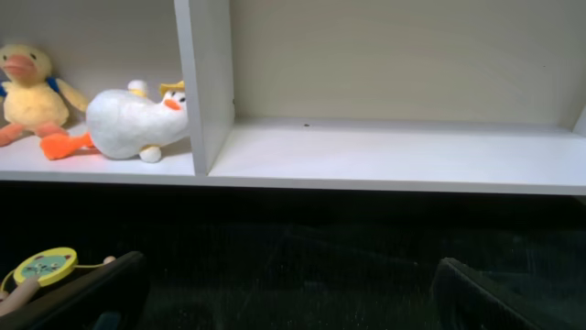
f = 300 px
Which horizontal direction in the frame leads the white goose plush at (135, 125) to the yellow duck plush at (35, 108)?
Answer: left
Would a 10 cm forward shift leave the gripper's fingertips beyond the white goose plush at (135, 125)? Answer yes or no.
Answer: no
